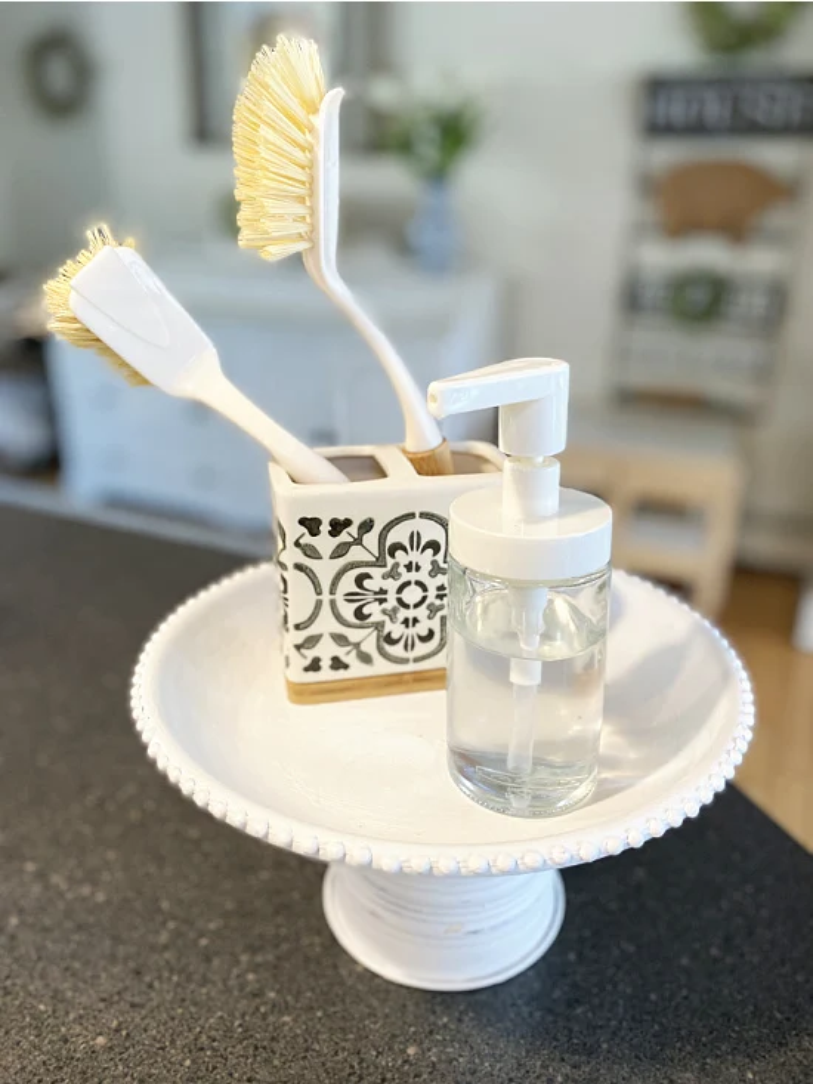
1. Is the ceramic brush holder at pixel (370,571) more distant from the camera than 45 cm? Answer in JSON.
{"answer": true}
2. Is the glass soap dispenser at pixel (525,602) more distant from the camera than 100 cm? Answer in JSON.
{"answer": false}
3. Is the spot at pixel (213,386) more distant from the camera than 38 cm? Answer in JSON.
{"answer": true}
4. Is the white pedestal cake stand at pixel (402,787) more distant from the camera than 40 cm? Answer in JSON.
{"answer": true}
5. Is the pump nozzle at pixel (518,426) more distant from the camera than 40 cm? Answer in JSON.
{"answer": true}
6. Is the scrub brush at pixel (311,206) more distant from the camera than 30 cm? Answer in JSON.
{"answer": true}
